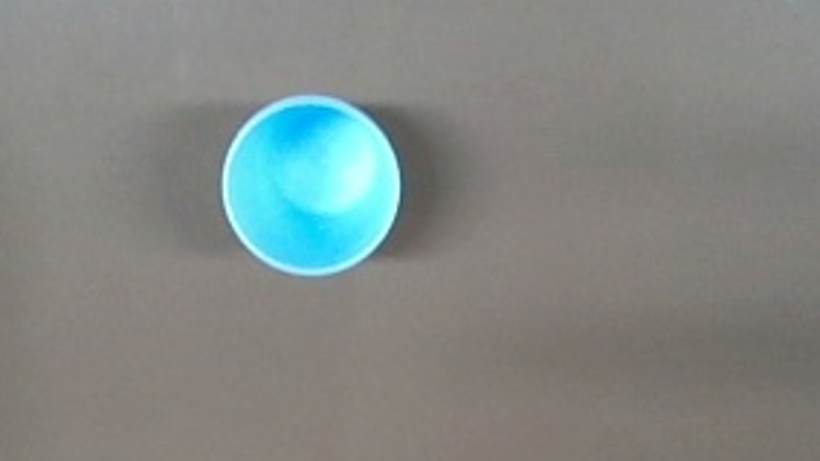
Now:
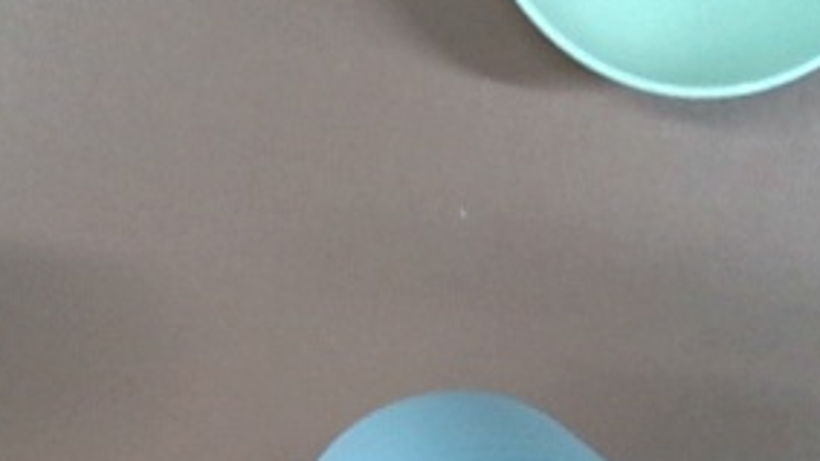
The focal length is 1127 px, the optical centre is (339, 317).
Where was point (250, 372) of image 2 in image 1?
[659, 136]
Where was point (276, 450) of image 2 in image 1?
[684, 188]
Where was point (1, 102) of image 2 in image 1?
out of view
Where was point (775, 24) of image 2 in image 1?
out of view
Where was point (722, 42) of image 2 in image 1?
out of view
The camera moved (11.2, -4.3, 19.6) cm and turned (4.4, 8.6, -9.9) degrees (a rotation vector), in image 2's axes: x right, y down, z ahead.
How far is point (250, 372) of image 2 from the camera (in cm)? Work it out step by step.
Same point in image 1: (659, 136)
Lens distortion: small
Corrected for the turn = (659, 136) rotated by (-4.4, -8.6, 9.9) degrees = (499, 269)
Shift in x = 499 − 250 = 249 px
Pixels from centre = 499 − 339 = 160 px
Depth = (focal length × move right − pixels from centre × move ahead) / shift = (1127 × 11.2 − 160 × 19.6) / 249 = (12622.4 − 3136) / 249 = 9486.4 / 249 = 38.1 cm
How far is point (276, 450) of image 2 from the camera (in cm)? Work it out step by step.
Same point in image 1: (684, 188)
Lens distortion: small
Corrected for the turn = (684, 188) rotated by (-4.4, -8.6, 9.9) degrees = (514, 322)
Shift in x = 514 − 276 = 238 px
Pixels from centre = 514 − 339 = 175 px
Depth = (focal length × move right − pixels from centre × move ahead) / shift = (1127 × 11.2 − 175 × 19.6) / 238 = (12622.4 − 3430) / 238 = 9192.4 / 238 = 38.6 cm
